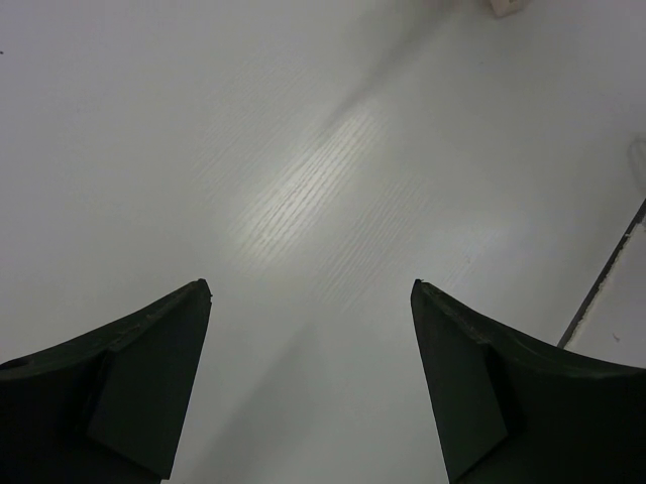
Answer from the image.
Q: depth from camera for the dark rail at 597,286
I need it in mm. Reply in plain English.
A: The dark rail at 597,286 lies at roughly 406 millimeters from the camera.
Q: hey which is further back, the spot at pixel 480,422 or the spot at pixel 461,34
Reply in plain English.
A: In this photo, of the spot at pixel 480,422 and the spot at pixel 461,34, the more distant one is the spot at pixel 461,34.
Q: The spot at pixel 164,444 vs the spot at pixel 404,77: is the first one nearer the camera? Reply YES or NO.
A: YES
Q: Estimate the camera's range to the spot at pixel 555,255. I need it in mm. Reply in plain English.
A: Measured from the camera, the spot at pixel 555,255 is 399 millimeters away.
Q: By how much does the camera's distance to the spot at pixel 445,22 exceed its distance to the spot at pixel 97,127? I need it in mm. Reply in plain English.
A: Along the depth axis, the spot at pixel 445,22 lies beyond the spot at pixel 97,127 by 82 millimeters.
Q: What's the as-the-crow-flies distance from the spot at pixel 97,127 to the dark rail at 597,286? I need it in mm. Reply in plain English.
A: The distance from the spot at pixel 97,127 to the dark rail at 597,286 is 497 millimeters.
